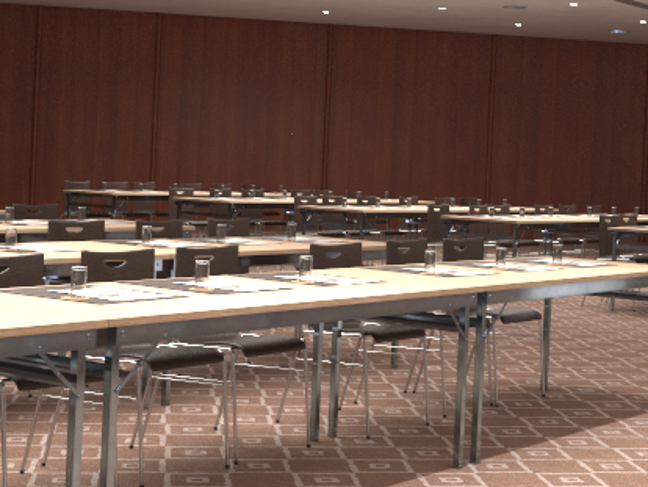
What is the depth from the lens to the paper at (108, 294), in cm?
522.4
